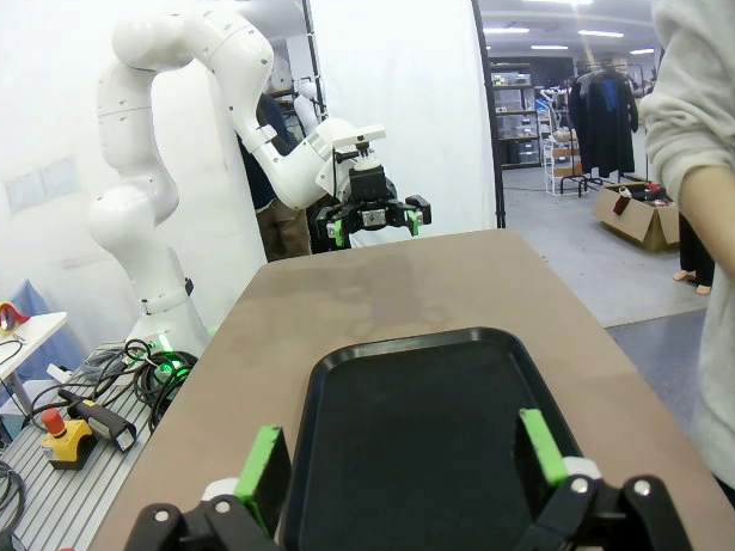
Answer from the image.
pixel column 685, row 366 depth ... 62.1in
pixel column 516, row 127 depth ... 210.2in
pixel column 501, row 522 depth ... 11.1in
pixel column 595, row 255 depth ... 111.8in
pixel column 424, row 397 depth ... 17.5in
pixel column 177, row 458 depth ... 16.4in
pixel column 424, row 397 to pixel column 595, row 255 dist ... 113.5in
sensor-to-pixel column 481, row 326 distance ... 20.6in
